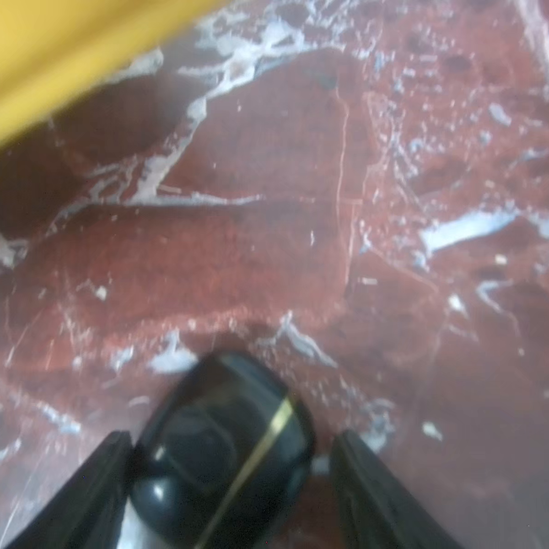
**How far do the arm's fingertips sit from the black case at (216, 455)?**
The fingertips are 0.4 in from the black case at (216, 455).

